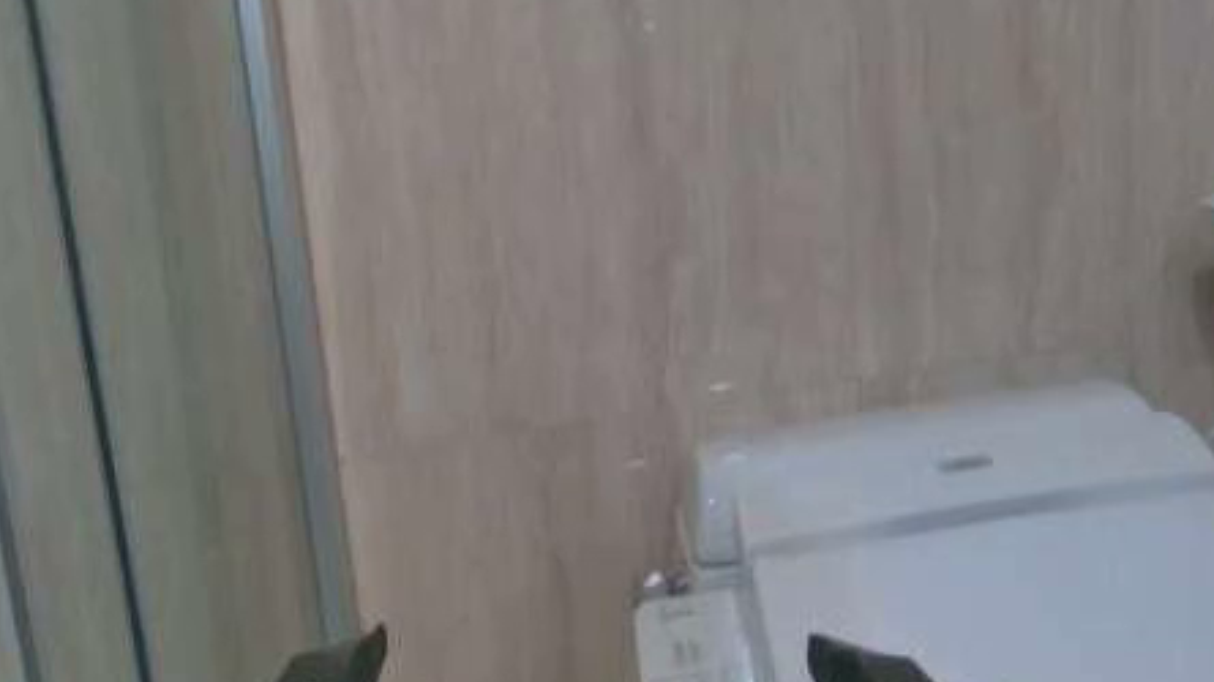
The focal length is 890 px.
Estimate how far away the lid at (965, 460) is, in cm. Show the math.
Actual size ≈ 40.7 cm
Edge pixels: (687, 506), (1185, 425)
Size in the image = √((1185 - 687)² + (506 - 425)²) = 505 px
Distance from the camera = focal length · actual size / size in the image = 890 · 40.7 / 505 = 71.7 cm
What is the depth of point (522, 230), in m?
0.935
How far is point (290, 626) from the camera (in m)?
0.886
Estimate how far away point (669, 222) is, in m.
0.930
